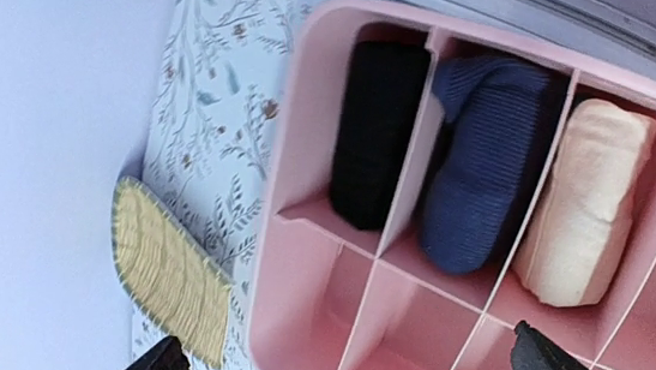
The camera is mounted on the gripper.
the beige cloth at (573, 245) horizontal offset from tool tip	Right: 10.4 cm
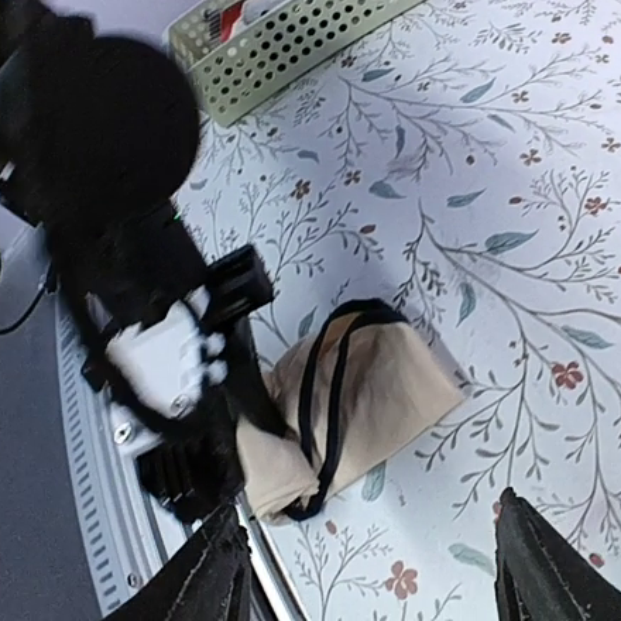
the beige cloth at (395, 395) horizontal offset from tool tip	Right: 1.6 cm
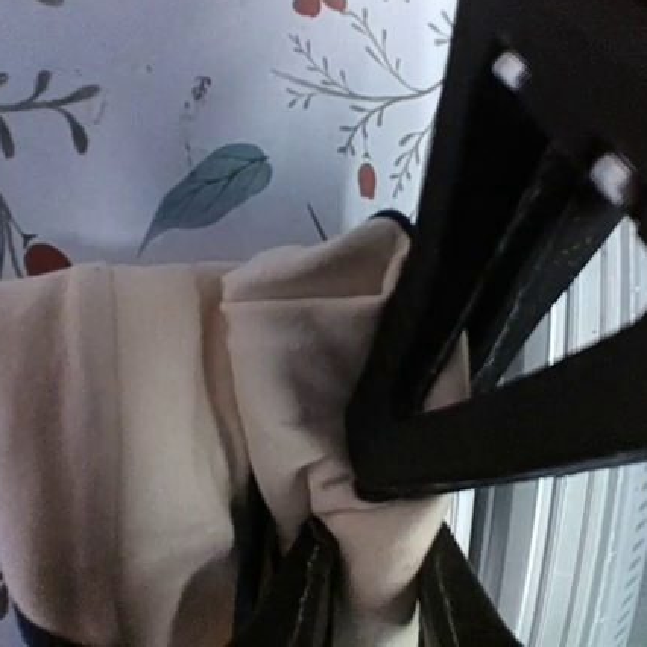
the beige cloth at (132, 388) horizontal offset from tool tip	Left: 3.5 cm
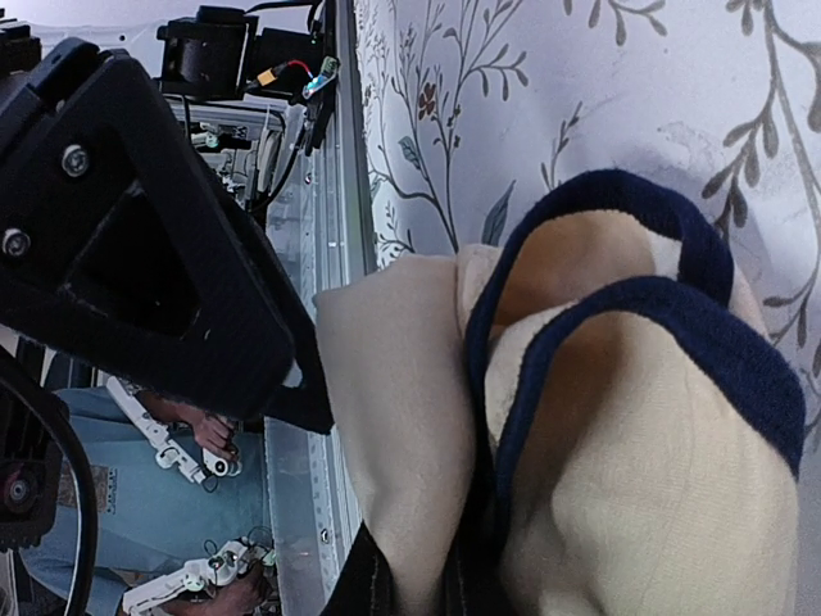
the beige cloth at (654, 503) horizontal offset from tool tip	Right: 3.4 cm
